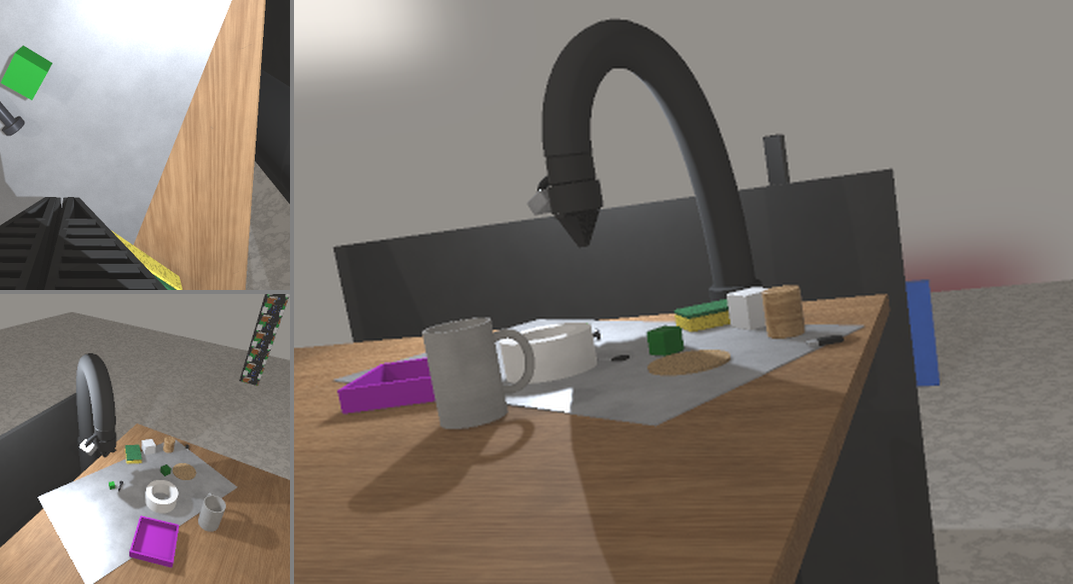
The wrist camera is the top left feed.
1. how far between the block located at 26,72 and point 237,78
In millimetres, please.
approximately 132 millimetres
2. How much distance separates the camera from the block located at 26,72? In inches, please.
approximately 6.6 inches
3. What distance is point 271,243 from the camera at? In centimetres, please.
approximately 147.2 centimetres
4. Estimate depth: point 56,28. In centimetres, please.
approximately 17.6 centimetres
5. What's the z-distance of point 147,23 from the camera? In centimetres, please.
approximately 18.3 centimetres
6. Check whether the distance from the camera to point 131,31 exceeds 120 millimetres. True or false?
true
